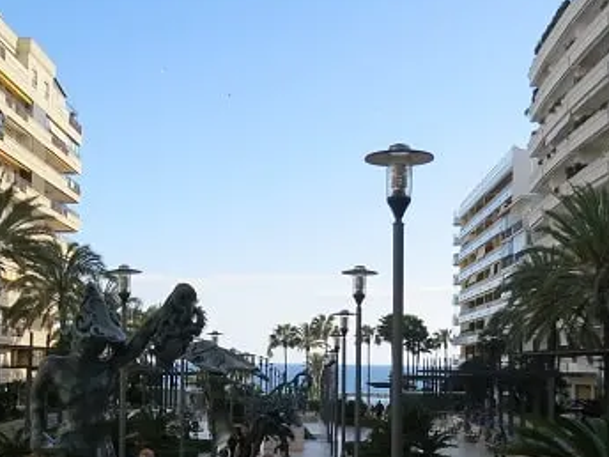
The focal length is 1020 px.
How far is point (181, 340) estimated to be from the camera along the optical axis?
7.35 metres

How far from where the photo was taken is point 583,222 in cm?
3145

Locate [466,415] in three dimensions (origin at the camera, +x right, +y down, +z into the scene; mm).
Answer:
(8317, 9681, 53341)

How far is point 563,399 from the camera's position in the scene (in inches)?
1746

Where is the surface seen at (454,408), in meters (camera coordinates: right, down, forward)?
(9.32, 11.31, 64.73)

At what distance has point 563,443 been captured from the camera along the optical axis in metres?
9.12

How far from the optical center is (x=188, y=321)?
24.1ft

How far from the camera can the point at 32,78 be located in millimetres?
68600

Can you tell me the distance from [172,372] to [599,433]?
2018cm

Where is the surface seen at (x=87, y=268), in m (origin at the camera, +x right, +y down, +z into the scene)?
(-9.98, 1.81, 46.48)

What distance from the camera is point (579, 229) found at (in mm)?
31518

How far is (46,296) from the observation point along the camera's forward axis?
45.0m

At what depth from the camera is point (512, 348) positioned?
40.8 meters
